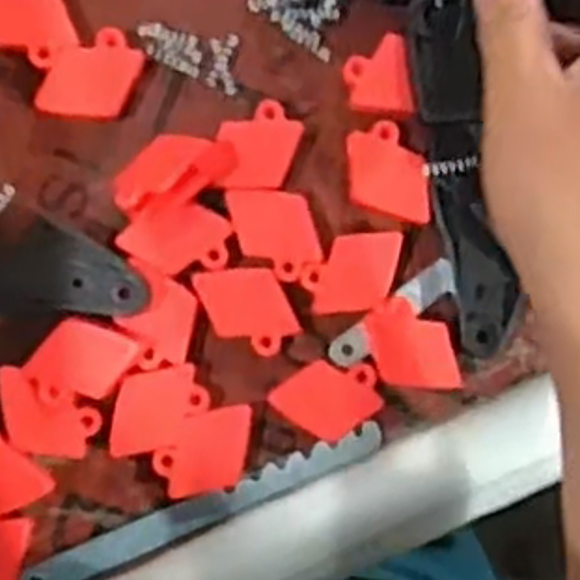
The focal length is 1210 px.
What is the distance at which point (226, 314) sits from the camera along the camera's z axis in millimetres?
473

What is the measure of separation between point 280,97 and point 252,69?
0.61 inches

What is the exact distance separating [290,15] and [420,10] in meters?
0.052

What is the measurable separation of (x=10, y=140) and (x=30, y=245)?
4.1 cm

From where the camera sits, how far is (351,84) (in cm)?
48.0

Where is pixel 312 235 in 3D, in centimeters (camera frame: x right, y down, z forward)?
(0.9, -2.1, 47.6)

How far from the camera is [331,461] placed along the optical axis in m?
0.480

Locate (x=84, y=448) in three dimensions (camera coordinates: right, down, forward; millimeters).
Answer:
(-78, 60, 471)

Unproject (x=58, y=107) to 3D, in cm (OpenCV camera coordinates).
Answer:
(-8.7, -6.9, 46.7)

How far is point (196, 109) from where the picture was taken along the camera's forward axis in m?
0.482

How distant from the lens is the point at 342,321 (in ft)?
1.587

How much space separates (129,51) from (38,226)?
0.247 ft

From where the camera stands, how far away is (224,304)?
0.473 meters

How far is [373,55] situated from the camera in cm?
47.7

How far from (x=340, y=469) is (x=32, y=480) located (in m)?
0.117

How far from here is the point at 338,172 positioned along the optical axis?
48.6 centimetres

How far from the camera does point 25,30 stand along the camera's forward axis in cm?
46.9

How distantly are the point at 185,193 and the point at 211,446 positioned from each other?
0.322 feet
